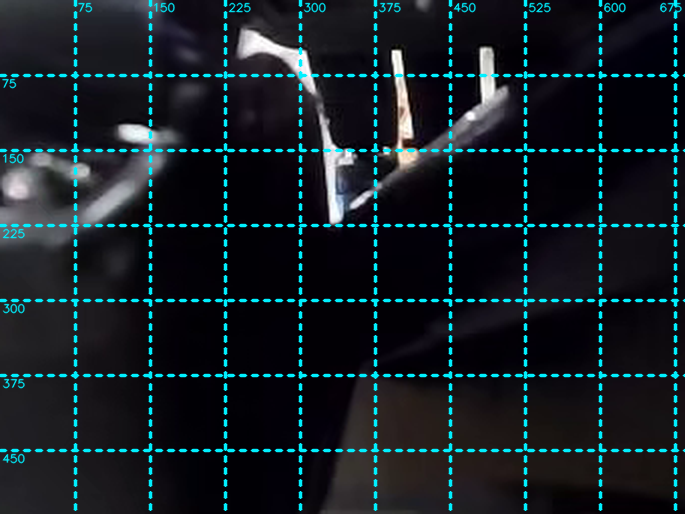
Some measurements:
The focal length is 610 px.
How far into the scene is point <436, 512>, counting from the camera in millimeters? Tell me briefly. 76 millimeters.
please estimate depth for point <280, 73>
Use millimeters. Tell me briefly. Its depth is about 63 millimeters.
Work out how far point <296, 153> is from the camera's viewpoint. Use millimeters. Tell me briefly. Looks like 66 millimeters.
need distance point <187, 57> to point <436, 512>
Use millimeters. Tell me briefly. The distance is about 58 millimeters.
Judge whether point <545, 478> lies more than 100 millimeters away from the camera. no
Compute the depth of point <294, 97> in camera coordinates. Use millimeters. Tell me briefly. Looks like 65 millimeters.
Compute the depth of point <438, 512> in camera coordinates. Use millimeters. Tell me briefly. Around 75 millimeters.
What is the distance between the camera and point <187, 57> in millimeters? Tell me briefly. The camera is 54 millimeters from point <187, 57>.
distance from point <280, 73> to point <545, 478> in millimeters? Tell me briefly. Just about 53 millimeters.
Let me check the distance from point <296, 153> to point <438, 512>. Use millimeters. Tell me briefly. Around 46 millimeters, point to point.
